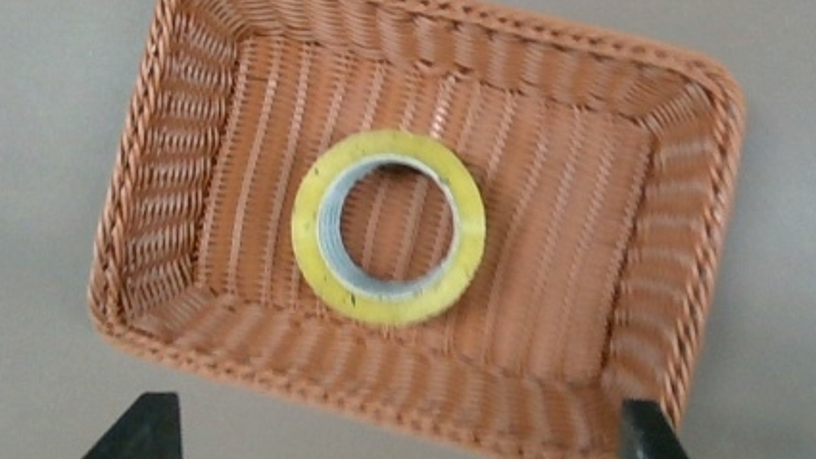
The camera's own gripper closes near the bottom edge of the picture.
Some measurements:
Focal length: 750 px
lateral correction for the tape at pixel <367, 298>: left
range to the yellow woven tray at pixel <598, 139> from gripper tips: 33.7 centimetres
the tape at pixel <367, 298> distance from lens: 43.7 centimetres
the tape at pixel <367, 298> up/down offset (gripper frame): down 4.4 centimetres
